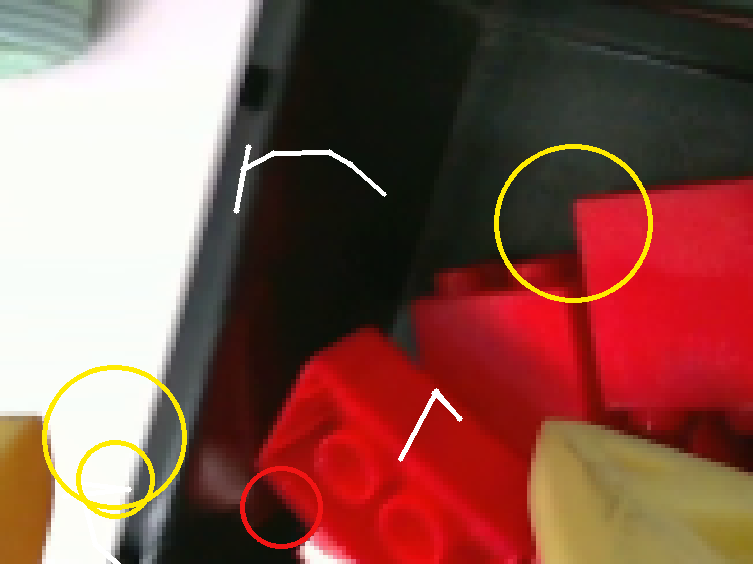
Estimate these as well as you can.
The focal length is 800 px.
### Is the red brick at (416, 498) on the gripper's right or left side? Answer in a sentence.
With the gripper as reference, the red brick at (416, 498) sits to the right.

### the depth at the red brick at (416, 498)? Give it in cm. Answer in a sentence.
The z-distance from the camera to the red brick at (416, 498) is 13.9 cm.

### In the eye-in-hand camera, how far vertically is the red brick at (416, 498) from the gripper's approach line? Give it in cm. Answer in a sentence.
Seen from the wrist camera, the red brick at (416, 498) sits off the gripper axis vertically, at 4.1 cm down.

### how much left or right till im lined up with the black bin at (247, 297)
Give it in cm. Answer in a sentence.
The side-to-side move that centers the gripper on the black bin at (247, 297) is 0.8 cm left.

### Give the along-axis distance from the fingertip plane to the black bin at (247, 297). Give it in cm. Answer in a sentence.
Along the gripper's pointing direction, the black bin at (247, 297) lies ahead of the fingertips by 4.5 cm.

